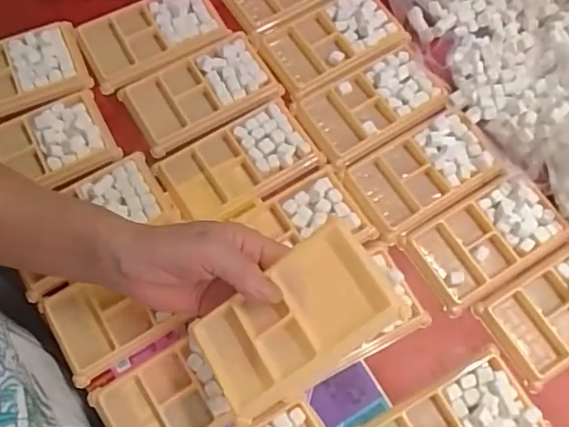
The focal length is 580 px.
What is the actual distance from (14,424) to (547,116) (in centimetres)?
48.1

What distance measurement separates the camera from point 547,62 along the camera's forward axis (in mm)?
563

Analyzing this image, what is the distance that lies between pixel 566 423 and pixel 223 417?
26.9cm

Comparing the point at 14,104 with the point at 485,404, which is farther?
the point at 14,104

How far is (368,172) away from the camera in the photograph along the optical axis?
21.15 inches

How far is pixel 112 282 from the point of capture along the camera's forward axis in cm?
39.5

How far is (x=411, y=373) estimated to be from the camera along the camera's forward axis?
0.472m

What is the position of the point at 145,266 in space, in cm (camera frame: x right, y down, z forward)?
(-9.1, 3.4, 37.9)

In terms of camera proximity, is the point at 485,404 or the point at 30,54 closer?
the point at 485,404

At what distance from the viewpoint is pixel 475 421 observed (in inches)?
17.40

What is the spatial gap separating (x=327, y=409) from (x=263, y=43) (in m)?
0.350

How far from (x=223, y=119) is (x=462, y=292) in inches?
10.36

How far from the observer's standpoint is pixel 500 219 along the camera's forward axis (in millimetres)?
505

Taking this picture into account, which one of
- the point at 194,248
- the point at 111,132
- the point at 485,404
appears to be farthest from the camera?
the point at 111,132

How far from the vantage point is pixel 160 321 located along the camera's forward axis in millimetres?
472

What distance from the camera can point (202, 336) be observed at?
1.330 ft

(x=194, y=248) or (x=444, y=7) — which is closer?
(x=194, y=248)

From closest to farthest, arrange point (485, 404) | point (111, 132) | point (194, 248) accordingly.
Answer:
point (194, 248) → point (485, 404) → point (111, 132)

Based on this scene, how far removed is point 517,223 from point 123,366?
1.159 ft

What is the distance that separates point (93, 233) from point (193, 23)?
28.2cm

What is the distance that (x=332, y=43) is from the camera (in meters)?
0.583

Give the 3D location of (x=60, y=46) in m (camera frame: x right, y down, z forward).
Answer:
(-0.217, -0.162, 0.561)

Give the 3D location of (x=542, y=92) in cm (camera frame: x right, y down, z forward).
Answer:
(24.2, -11.4, 54.5)
